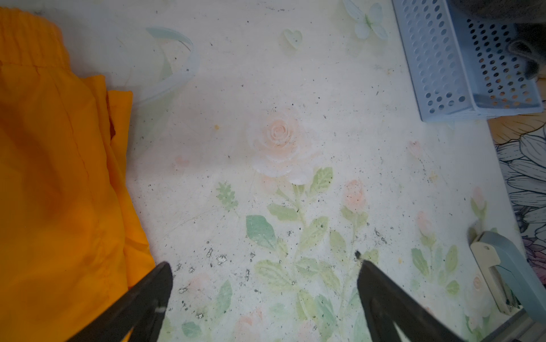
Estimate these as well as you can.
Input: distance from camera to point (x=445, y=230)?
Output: About 35.9 cm.
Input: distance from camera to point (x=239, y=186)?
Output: About 24.6 cm.
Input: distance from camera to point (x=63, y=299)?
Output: About 14.9 cm.
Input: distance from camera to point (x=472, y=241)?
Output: About 38.1 cm.
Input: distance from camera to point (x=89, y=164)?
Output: About 16.9 cm.
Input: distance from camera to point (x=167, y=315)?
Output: About 20.0 cm.
